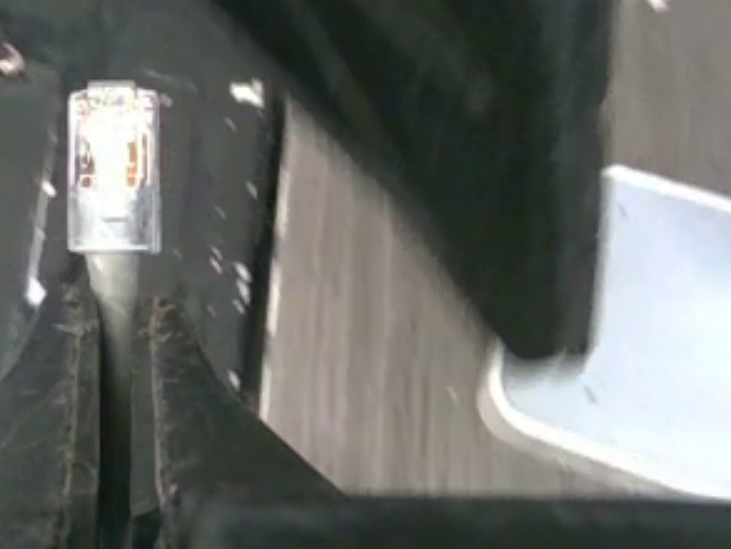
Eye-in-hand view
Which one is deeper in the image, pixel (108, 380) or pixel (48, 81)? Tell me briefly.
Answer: pixel (48, 81)
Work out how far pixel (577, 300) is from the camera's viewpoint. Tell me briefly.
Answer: 14.0 cm.
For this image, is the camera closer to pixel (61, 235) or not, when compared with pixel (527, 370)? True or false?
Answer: False.
